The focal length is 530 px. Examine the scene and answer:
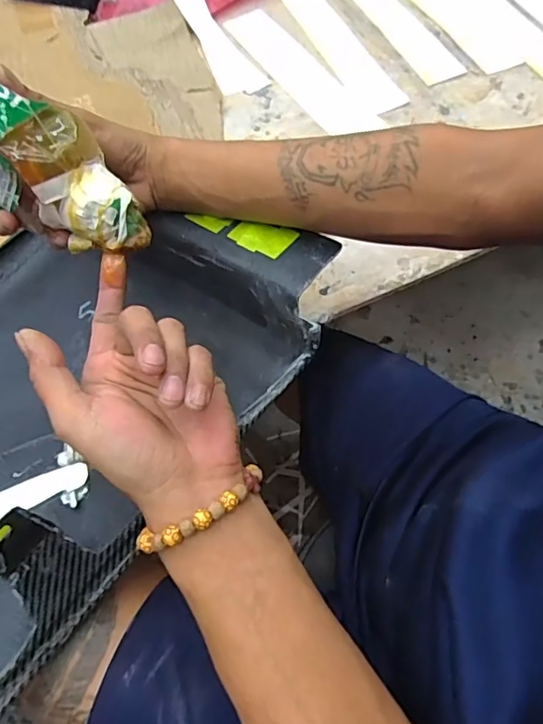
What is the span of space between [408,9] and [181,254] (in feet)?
2.09

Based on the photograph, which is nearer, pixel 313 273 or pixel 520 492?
pixel 520 492

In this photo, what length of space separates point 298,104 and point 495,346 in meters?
0.70

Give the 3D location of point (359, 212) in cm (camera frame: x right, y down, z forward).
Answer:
(6.1, -10.5, 36.6)

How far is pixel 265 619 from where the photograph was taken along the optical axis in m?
0.27

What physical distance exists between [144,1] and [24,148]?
65.9 cm

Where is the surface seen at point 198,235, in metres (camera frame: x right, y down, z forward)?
(-0.059, -0.103, 0.418)

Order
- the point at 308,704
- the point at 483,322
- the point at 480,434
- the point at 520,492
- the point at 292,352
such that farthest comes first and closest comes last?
1. the point at 483,322
2. the point at 480,434
3. the point at 292,352
4. the point at 520,492
5. the point at 308,704

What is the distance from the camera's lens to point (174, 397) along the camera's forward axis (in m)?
0.28

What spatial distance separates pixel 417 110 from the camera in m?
0.69

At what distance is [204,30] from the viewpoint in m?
0.77

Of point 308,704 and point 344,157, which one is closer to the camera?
point 308,704

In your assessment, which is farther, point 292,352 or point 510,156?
point 292,352

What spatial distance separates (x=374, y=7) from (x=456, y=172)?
0.63 metres

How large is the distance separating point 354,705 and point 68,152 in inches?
12.97

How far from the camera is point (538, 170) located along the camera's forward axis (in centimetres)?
29.8

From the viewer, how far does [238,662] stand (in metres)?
0.27

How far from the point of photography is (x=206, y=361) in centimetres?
29.0

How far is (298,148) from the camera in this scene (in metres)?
0.37

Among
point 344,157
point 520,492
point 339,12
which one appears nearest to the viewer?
point 520,492

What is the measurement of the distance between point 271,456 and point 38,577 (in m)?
0.71

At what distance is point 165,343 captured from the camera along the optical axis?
28.7 cm

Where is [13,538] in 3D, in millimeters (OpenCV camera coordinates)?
(-154, 104, 320)
